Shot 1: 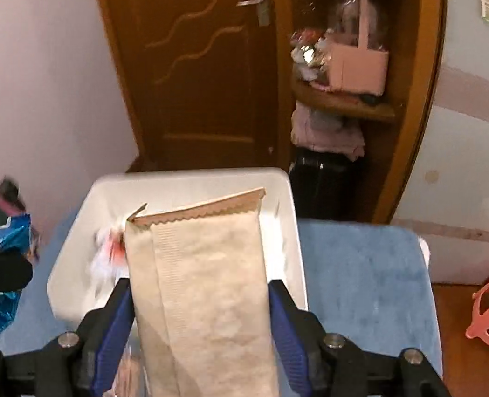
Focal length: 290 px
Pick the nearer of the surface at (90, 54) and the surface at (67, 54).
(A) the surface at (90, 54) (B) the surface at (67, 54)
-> B
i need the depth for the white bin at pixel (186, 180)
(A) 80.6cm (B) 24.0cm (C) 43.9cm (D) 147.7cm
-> C
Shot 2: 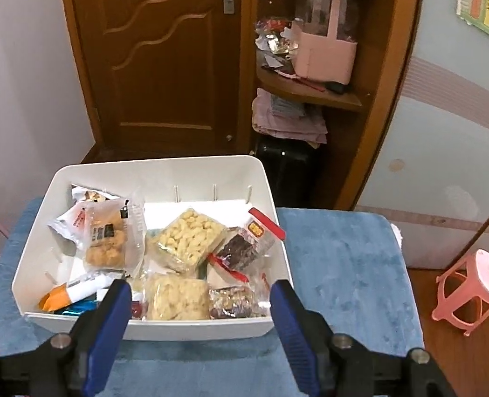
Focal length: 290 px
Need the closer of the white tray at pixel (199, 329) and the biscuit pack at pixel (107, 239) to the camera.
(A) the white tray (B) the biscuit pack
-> A
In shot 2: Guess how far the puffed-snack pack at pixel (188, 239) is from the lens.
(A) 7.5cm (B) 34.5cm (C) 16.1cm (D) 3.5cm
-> B
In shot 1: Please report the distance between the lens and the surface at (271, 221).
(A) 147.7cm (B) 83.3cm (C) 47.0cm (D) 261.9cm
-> C
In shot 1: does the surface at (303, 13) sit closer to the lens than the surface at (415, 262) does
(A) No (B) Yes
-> A
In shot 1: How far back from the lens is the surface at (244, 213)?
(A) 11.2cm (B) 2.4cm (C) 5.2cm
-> A
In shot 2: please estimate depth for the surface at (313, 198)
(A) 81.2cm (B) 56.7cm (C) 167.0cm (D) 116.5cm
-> D
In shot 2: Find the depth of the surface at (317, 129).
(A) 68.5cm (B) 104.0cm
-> B
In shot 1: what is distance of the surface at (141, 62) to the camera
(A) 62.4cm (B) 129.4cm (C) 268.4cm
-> B
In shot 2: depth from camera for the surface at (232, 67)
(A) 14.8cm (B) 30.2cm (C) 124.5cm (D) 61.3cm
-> C
